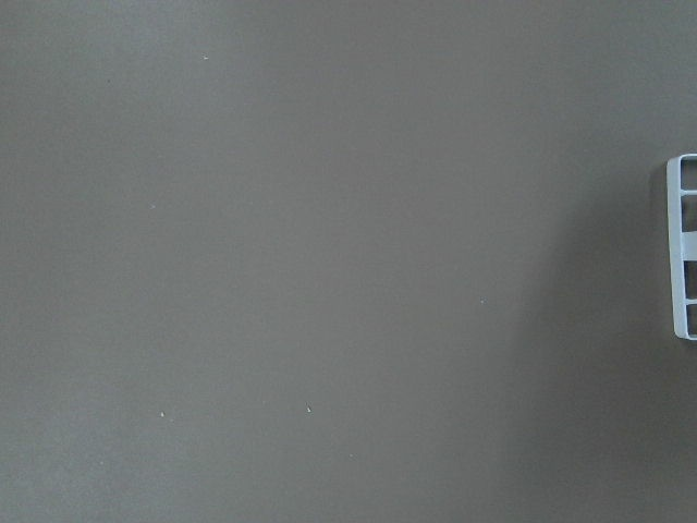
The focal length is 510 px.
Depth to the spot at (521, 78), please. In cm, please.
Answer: 37.5
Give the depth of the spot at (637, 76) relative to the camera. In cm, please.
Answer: 37.4
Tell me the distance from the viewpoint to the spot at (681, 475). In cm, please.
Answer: 36.9
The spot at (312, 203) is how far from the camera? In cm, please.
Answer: 37.7
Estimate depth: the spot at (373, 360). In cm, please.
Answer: 37.5
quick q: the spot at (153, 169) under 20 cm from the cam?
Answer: Nope
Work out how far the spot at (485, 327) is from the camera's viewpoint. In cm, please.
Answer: 37.3
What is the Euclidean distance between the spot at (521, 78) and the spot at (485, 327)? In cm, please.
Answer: 18.6
